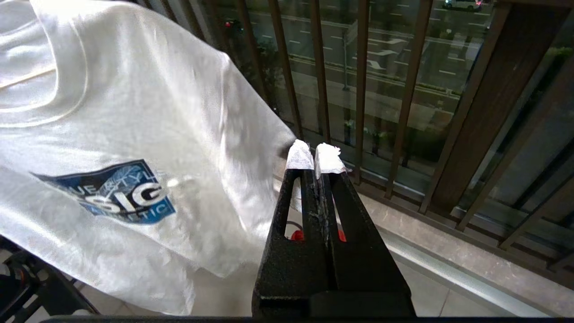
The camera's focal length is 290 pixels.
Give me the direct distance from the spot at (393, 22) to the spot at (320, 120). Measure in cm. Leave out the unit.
45.5
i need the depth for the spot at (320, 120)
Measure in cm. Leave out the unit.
104.2
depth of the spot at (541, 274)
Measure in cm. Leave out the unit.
82.2
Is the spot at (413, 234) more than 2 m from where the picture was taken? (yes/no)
no
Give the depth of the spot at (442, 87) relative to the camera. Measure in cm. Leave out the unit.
67.9
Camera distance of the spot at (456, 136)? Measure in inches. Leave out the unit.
28.6
